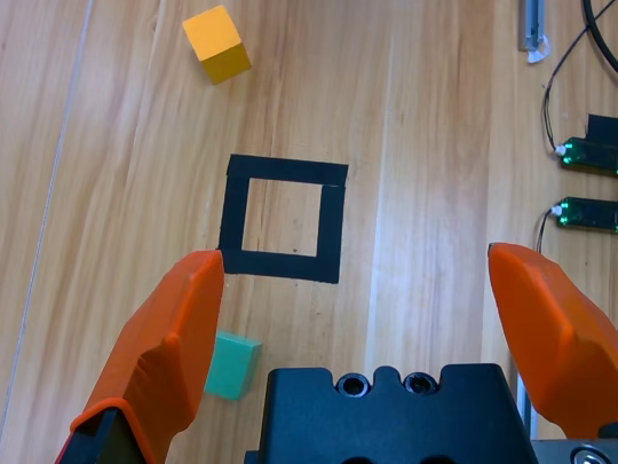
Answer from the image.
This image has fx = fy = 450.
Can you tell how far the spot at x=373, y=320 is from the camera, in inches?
14.2 inches
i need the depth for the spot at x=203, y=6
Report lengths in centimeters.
42.3 centimeters
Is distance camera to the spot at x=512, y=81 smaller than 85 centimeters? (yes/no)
Yes
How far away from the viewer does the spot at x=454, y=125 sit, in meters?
0.385 meters
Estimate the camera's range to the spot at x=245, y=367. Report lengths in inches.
12.6 inches
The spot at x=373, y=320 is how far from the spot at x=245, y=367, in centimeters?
10.8 centimeters
